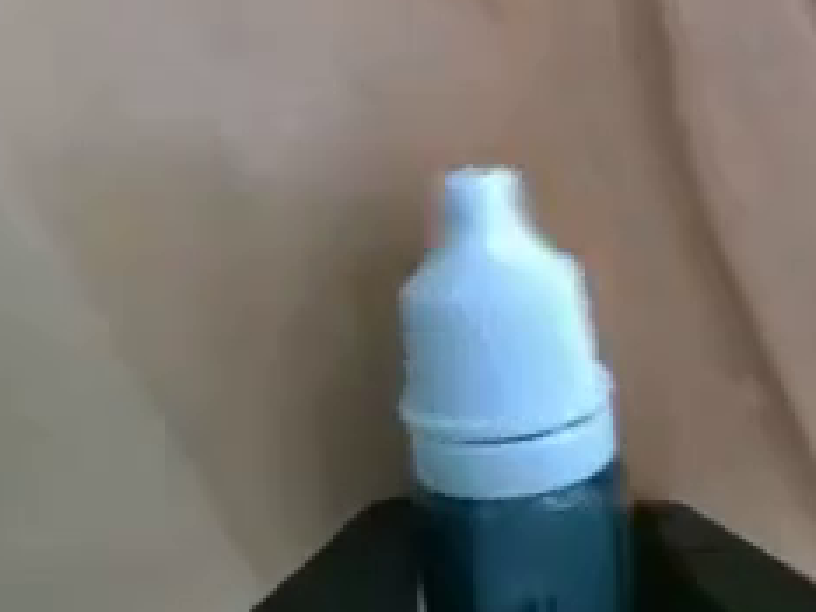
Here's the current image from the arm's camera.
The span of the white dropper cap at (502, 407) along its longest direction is 27 millimeters.
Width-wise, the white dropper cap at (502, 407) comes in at 15 millimeters.
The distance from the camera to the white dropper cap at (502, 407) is 92 millimeters.
